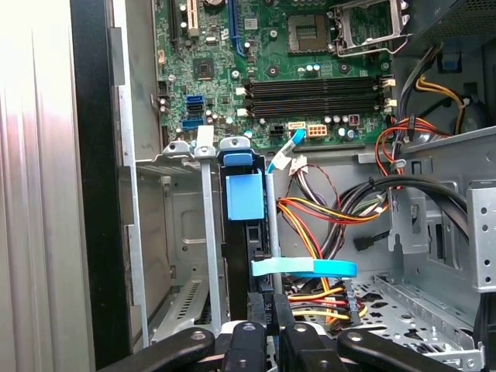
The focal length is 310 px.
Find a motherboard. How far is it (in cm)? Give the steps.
Pixel: (249, 67)
Opposite edges: (157, 74), (388, 74)
Apparent size = 388 - 157 = 231 px
Physical size ~ 24.2 cm
Distance from the camera = focal length * physical size / apparent size = 310 * 24.2 / 231 = 32.5 cm
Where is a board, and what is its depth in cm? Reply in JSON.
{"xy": [260, 17], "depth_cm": 32.1}
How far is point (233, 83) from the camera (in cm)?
32.0
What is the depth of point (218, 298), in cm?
18.2
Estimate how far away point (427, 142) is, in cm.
27.9
